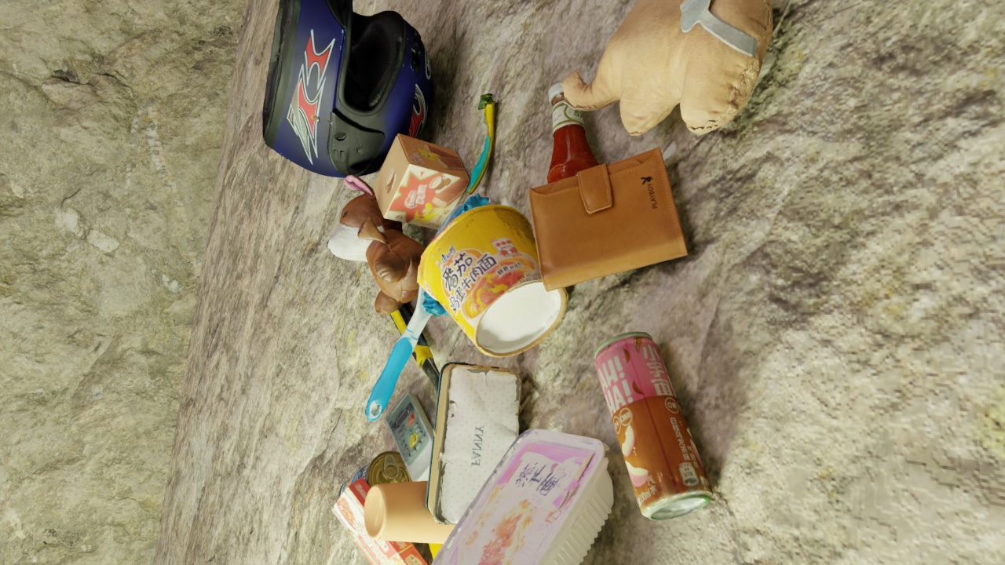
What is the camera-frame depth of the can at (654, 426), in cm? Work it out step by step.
Edges: (616, 336), (684, 515)
Real span across the view ≈ 15.8 cm
Span in the image = √((684 − 616)² + (515 − 336)²) = 191 px
Focal length ≈ 720 px
Distance = focal length × real span / span in the image = 720 × 15.8 / 191 = 59.6 cm
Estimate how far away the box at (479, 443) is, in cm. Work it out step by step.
Edges: (473, 364), (456, 523)
Real span across the view ≈ 17.3 cm
Span in the image = √((473 − 456)² + (523 − 364)²) = 160 px
Distance = focal length × real span / span in the image = 720 × 17.3 / 160 = 77.8 cm
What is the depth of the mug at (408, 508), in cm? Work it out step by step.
Edges: (365, 524), (453, 525)
Real span across the view ≈ 10.1 cm
Span in the image = √((453 − 365)² + (525 − 524)²) = 88 px
Distance = focal length × real span / span in the image = 720 × 10.1 / 88 = 82.6 cm
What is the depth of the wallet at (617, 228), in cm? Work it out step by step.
Edges: (535, 240), (675, 202)
Real span across the view ≈ 13.2 cm
Span in the image = √((675 − 535)² + (240 − 202)²) = 145 px
Distance = focal length × real span / span in the image = 720 × 13.2 / 145 = 65.5 cm
